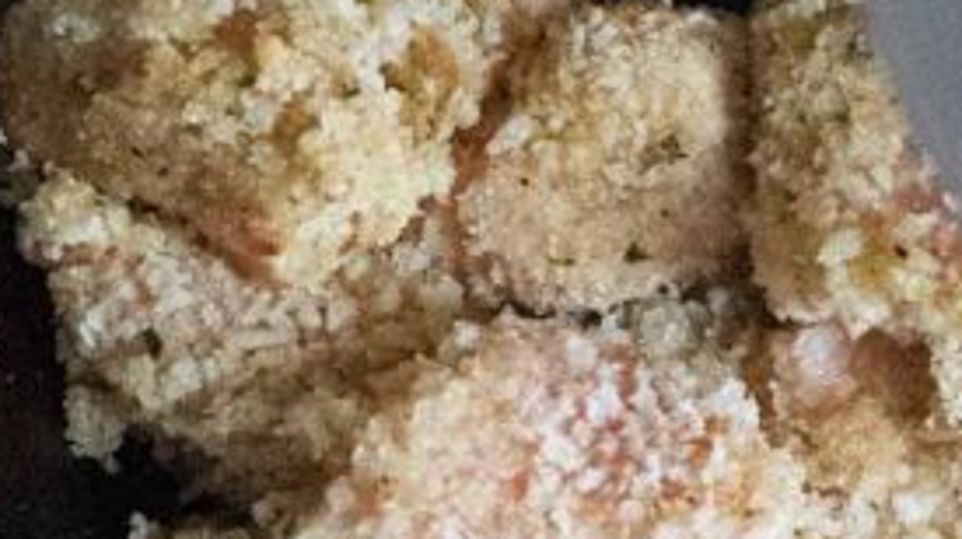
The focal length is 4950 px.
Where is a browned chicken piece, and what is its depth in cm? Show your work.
Location: (564, 474)
Opposite edges: (285, 516), (799, 481)
Apparent size = sqrt((799 - 285)^2 + (516 - 481)^2) = 515 px
True size ≈ 4.7 cm
Depth = focal length * true size / apparent size = 4950 * 4.7 / 515 = 45.2 cm
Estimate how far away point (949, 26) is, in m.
0.34
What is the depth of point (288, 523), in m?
0.46
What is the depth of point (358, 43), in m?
0.45
